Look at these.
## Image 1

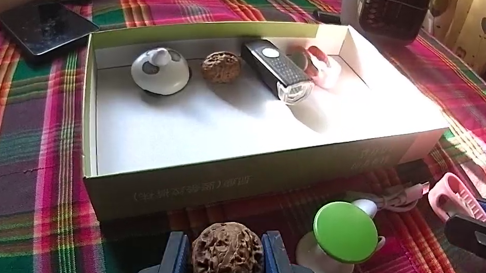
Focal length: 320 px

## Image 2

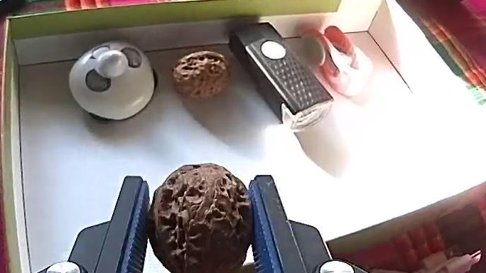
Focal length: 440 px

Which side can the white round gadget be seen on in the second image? Left
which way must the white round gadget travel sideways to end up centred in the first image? Right
